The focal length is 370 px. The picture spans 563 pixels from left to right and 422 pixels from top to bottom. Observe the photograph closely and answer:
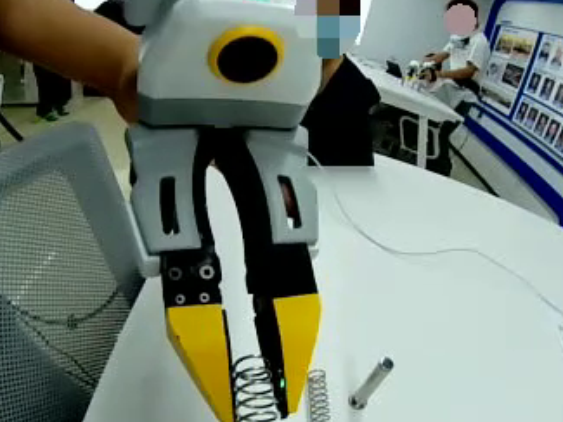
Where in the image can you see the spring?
(257, 421)

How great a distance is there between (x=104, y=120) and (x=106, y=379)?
3014 millimetres

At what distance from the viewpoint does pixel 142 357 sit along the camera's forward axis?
0.859 ft

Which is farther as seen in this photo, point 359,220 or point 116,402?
point 359,220

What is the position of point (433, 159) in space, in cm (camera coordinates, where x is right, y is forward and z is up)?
(111.9, 253.5, 41.2)

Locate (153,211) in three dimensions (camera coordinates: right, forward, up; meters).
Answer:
(-0.050, 0.137, 0.001)

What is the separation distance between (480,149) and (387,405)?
4221mm

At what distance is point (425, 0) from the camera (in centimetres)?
378.7

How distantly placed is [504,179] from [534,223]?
2910 millimetres

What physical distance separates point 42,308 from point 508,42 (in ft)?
15.29

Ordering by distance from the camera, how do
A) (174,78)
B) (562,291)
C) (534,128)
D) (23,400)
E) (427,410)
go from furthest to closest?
(534,128), (562,291), (427,410), (23,400), (174,78)

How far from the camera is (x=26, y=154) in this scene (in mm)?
234

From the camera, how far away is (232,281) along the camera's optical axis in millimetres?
364

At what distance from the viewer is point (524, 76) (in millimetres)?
3003

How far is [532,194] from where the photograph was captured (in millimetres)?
2732

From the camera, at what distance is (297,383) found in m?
0.13

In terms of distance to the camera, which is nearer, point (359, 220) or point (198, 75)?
point (198, 75)

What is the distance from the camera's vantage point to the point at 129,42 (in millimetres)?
220
